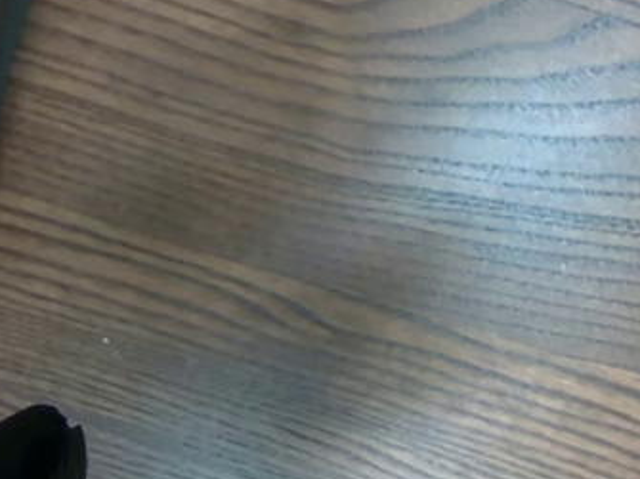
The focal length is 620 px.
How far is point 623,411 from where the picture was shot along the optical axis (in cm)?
22.7

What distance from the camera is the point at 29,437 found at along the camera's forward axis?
87 mm

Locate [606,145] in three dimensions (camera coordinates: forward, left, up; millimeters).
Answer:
(216, -104, 34)

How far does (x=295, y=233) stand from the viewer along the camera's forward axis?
228mm

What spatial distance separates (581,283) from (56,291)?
194mm

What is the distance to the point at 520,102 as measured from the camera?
216 millimetres

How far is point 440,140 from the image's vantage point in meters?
0.22

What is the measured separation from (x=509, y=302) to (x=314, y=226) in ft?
0.25

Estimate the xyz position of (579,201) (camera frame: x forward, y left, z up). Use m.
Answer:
(0.219, -0.095, 0.014)

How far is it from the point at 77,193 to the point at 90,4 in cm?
6.7

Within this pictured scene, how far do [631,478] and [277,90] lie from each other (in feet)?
0.65

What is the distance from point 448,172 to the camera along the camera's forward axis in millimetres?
221

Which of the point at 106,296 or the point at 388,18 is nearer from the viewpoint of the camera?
the point at 388,18

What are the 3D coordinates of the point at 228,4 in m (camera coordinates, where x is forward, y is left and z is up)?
(0.220, 0.032, 0.083)

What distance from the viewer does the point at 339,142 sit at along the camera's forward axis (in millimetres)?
223

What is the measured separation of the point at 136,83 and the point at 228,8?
0.04 metres

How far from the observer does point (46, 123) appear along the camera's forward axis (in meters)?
0.23

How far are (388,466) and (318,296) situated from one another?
0.07 m

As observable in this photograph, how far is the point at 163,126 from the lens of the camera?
8.94 inches
